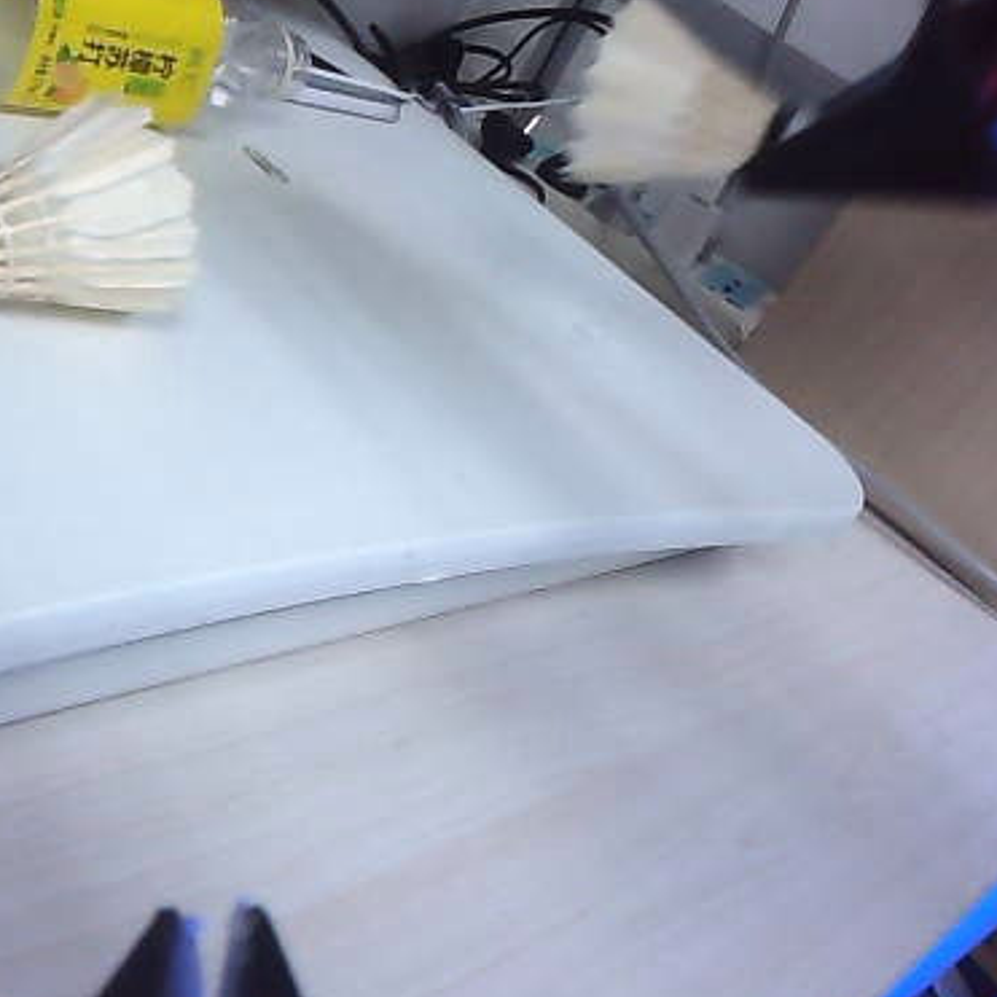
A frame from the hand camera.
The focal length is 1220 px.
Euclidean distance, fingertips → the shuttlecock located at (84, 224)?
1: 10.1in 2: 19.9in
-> 1
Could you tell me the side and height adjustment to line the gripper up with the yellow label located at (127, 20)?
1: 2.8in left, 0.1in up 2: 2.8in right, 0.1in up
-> 1
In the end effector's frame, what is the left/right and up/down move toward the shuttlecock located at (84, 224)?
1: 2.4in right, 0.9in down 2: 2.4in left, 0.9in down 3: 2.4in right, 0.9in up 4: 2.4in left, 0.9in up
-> 2
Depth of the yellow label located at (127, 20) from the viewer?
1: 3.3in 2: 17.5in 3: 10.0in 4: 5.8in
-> 2
